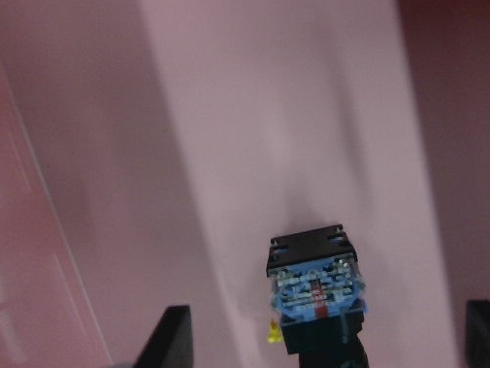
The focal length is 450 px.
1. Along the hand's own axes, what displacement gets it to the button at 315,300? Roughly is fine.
left: 3 millimeters; up: 1 millimeter; forward: 7 millimeters
